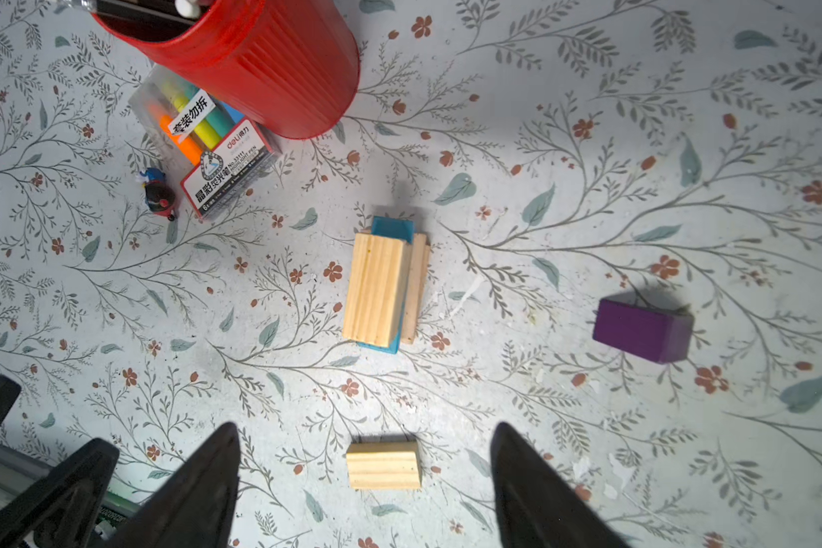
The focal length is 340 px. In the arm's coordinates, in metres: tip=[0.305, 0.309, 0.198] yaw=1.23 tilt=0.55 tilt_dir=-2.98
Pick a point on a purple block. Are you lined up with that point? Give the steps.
Purple block: pixel (651, 334)
Spot straight below the gripper: (427, 316)
Gap right in the image ~ 0.145 m
Gap up in the image ~ -0.001 m
Image right, in the arm's axes = (cos(yaw), sin(yaw)) = (cos(1.23), sin(1.23)) = (0.334, 0.942)
Image up, in the arm's axes = (-sin(yaw), cos(yaw)) = (-0.942, 0.334)
Move = gap right * image right + gap up * image up = 0.145 * (0.334, 0.942) + (-0.001) * (-0.942, 0.334) = (0.049, 0.136) m
New position = tip + move = (0.305, 0.309) + (0.049, 0.136) = (0.354, 0.445) m
Distance to move = sqrt(0.049**2 + 0.136**2) = 0.145 m
Lined up (within 0.02 m)? 0.145 >= 0.02, so no
